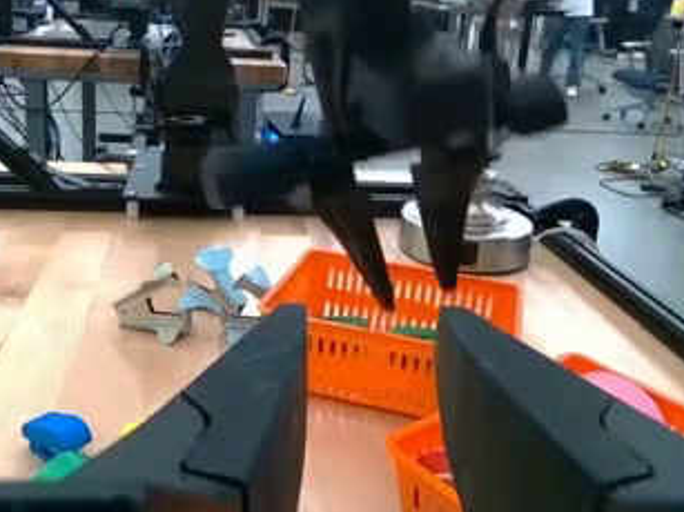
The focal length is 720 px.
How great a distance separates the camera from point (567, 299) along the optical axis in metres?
0.617

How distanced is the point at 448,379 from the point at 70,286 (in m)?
0.511

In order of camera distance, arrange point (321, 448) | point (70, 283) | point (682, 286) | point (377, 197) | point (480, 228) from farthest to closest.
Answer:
point (682, 286), point (377, 197), point (480, 228), point (70, 283), point (321, 448)

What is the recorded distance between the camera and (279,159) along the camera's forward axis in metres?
0.328

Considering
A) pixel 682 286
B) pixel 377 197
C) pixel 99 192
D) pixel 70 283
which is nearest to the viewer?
pixel 70 283

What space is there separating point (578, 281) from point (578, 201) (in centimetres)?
14.6

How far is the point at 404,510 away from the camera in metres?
0.327

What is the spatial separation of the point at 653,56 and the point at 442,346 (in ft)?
15.575

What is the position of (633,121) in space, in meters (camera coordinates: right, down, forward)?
(1.868, -0.869, 4.673)

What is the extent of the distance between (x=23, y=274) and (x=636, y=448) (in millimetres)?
578

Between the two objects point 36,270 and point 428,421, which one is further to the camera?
point 36,270

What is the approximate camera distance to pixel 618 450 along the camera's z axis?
66mm

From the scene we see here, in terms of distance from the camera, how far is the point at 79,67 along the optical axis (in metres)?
1.454

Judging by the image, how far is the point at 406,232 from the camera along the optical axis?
2.238 feet

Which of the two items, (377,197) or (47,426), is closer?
(47,426)

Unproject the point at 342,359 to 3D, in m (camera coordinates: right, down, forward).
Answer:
(-0.001, 0.061, 0.434)

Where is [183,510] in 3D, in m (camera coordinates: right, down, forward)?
(-0.009, 0.014, 0.041)

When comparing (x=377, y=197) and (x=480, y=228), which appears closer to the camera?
(x=480, y=228)

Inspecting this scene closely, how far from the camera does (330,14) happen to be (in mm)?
346

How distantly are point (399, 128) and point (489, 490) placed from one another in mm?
263

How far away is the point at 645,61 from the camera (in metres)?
4.405

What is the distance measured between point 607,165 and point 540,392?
430.0cm

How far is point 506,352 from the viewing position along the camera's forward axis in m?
0.088
